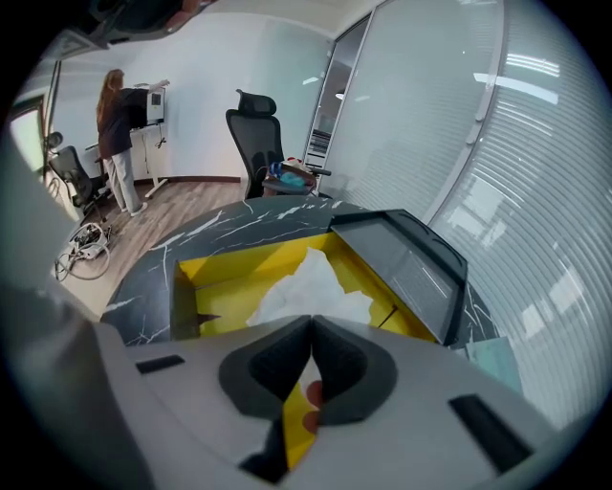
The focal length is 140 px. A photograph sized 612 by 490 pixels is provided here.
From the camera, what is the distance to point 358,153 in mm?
821

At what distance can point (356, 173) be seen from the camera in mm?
855

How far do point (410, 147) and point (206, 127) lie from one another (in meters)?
2.247

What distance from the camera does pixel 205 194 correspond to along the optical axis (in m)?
1.545

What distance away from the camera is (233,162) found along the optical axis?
1.748 metres

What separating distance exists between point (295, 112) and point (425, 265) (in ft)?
7.381

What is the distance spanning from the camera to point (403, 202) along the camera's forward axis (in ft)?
1.850

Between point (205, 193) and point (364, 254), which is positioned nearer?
point (364, 254)

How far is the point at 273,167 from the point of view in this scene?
28.67 inches

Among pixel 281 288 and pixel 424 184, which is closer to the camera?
pixel 281 288

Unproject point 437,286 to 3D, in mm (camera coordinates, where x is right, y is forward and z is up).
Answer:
(186, 166, -64)

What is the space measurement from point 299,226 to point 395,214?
8.14 inches

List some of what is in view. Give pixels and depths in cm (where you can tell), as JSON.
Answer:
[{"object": "teal booklet", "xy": [492, 359]}, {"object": "person", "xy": [120, 135]}, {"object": "open yellow box", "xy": [244, 263], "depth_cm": 16.2}, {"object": "white crumpled paper", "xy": [311, 288], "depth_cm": 12.9}]

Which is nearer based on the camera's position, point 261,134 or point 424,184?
point 424,184

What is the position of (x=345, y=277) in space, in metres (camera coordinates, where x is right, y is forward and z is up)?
(0.053, 0.211, -0.052)

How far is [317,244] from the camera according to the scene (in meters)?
0.211

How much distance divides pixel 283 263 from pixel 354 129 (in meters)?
1.082

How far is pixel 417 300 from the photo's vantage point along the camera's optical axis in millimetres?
142
